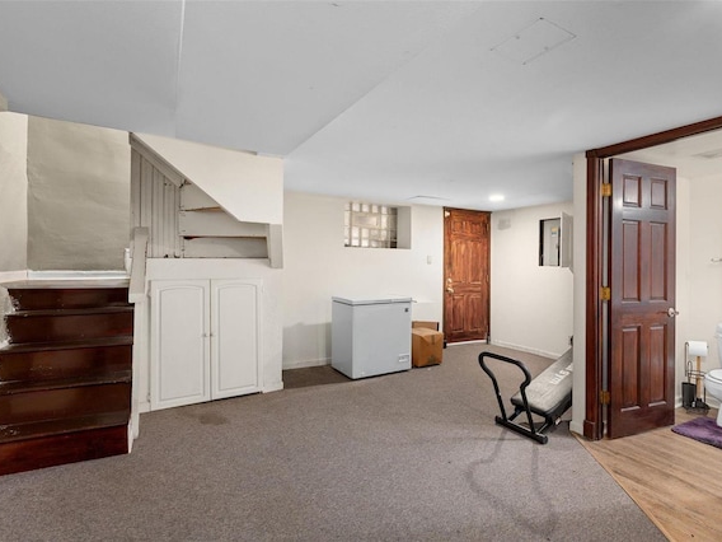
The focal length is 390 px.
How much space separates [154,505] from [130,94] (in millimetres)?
2230

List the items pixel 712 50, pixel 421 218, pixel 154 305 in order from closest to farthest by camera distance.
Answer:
pixel 712 50 → pixel 154 305 → pixel 421 218

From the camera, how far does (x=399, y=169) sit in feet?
12.5

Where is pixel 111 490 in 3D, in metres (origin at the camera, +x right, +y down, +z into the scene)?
(-1.37, 1.21, 2.20)

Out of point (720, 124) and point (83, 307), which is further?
point (83, 307)

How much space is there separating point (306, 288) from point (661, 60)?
13.5ft

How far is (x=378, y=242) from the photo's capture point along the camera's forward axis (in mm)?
5996

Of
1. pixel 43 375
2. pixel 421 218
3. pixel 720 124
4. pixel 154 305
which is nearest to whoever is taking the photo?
pixel 720 124

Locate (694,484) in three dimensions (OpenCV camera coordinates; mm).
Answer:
(2000, 1275, 2323)

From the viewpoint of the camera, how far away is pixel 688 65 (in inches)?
67.8

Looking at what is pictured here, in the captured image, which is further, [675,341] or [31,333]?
[675,341]

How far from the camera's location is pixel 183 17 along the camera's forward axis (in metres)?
1.49

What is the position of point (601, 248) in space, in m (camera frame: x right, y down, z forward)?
(1.80, -0.17, 2.92)

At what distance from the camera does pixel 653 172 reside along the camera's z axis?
10.1 feet

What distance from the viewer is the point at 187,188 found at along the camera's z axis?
143 inches

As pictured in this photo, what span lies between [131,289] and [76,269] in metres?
2.07

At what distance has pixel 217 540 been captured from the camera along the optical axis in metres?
1.82

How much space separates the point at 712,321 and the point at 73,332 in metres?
5.44

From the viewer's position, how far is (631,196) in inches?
118

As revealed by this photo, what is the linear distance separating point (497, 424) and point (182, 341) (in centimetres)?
276

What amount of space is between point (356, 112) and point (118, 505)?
2529 millimetres

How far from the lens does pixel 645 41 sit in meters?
1.55

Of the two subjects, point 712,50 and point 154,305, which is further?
point 154,305
